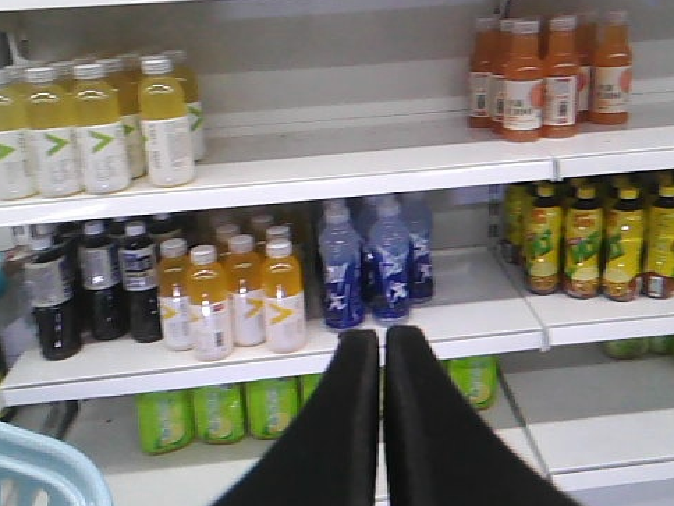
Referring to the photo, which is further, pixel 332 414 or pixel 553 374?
pixel 553 374

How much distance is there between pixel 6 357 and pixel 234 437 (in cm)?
46.6

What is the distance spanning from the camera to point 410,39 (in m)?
1.272

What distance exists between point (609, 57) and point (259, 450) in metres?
0.957

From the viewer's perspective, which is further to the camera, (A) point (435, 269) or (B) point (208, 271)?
(A) point (435, 269)

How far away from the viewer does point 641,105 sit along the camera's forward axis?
132.1 centimetres

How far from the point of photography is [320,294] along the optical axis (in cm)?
126.3

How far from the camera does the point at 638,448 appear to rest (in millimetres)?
1255

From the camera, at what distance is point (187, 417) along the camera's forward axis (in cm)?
133.8

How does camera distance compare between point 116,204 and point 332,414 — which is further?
point 116,204

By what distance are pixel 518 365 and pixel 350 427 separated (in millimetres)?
1480

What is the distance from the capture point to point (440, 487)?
2.87 inches

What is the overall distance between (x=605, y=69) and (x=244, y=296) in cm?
73.1

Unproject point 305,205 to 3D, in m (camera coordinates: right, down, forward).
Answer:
(-0.059, -0.088, 1.286)

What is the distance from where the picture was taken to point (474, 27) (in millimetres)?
1268

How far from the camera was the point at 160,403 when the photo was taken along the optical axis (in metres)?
1.308

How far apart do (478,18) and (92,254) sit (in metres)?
0.803

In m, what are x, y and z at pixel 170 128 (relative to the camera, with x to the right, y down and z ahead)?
(-0.244, -0.182, 1.016)

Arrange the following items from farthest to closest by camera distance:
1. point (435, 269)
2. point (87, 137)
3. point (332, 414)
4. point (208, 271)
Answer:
point (435, 269)
point (208, 271)
point (87, 137)
point (332, 414)

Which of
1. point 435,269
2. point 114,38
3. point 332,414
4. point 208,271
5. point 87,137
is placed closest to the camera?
point 332,414

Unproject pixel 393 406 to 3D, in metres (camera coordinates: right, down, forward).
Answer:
(0.008, 0.022, 0.100)

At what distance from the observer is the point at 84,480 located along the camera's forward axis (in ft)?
1.091

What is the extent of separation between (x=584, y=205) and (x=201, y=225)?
678 millimetres
